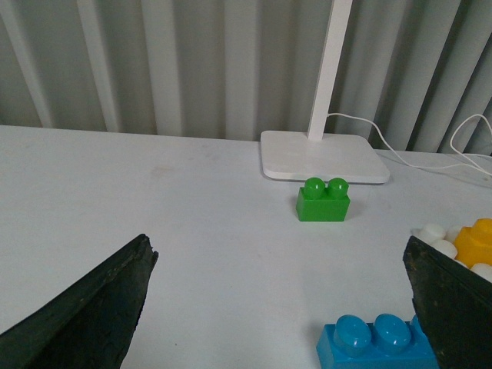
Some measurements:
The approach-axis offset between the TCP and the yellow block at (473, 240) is 18.6 centimetres.
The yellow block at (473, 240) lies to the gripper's right.
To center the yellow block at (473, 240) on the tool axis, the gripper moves 24.5 centimetres to the right and 15.2 centimetres down.
